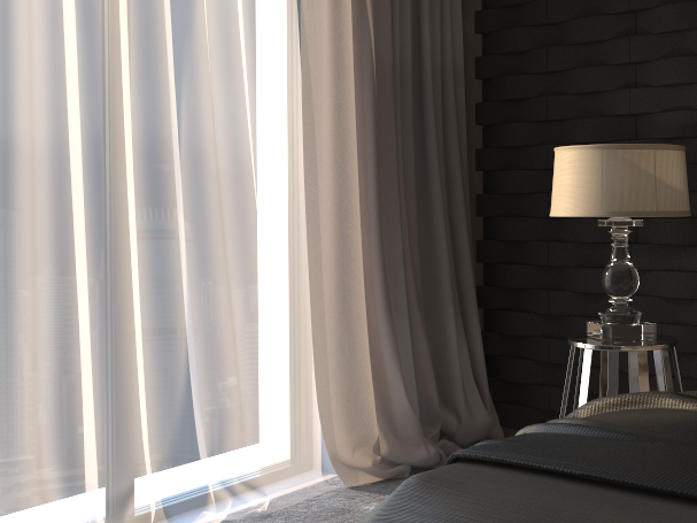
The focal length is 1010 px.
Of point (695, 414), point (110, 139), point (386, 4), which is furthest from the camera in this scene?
point (386, 4)

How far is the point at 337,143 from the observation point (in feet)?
12.5

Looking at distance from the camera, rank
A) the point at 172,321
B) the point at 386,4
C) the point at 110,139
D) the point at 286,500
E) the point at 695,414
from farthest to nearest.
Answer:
1. the point at 386,4
2. the point at 286,500
3. the point at 172,321
4. the point at 110,139
5. the point at 695,414

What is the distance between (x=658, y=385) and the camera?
3.40m

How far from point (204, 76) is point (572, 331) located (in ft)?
5.77

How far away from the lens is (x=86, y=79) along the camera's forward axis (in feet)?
10.1

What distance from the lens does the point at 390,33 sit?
399 cm

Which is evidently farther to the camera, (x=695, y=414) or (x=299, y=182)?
(x=299, y=182)

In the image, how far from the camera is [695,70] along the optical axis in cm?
353

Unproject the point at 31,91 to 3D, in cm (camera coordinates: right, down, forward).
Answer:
(-85, -47, 288)

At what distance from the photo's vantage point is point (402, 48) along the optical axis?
4126 millimetres

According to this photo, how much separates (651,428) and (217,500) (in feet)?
6.46

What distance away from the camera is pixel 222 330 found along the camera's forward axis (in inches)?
135

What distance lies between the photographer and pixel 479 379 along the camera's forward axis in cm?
430

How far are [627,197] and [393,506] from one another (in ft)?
5.19

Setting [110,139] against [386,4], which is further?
[386,4]

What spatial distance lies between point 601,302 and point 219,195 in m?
1.55

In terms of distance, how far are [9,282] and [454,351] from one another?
1854 mm

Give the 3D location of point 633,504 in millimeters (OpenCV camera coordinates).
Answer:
(443, 379, 1550)

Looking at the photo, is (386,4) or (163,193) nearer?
(163,193)

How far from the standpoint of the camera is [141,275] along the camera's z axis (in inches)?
129

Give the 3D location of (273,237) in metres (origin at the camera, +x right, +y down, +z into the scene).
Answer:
(-0.26, -0.09, 3.67)

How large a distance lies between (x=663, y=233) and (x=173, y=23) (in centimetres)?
188
